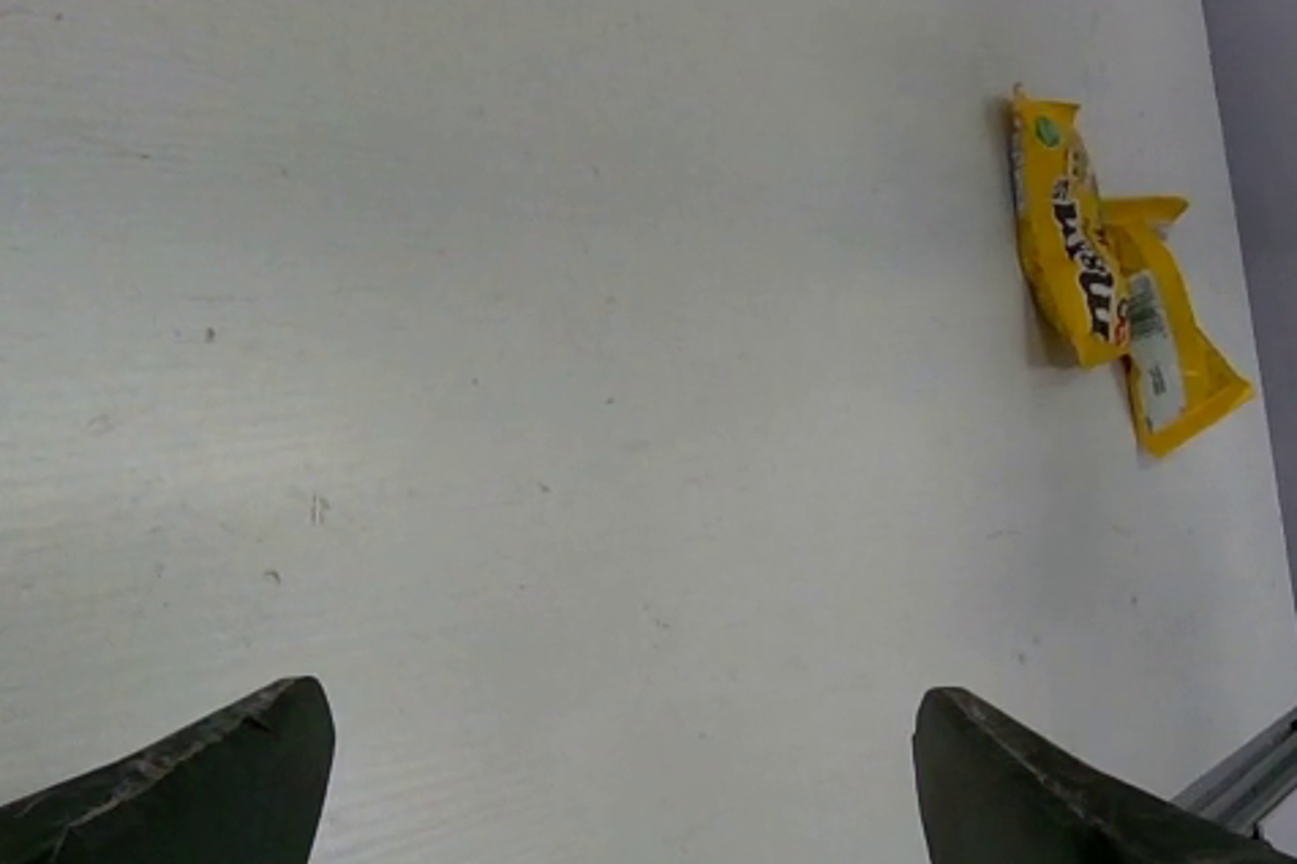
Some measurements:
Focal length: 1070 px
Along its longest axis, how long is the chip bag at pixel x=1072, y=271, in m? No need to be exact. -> Around 0.12 m
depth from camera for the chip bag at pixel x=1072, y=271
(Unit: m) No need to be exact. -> Around 0.47 m
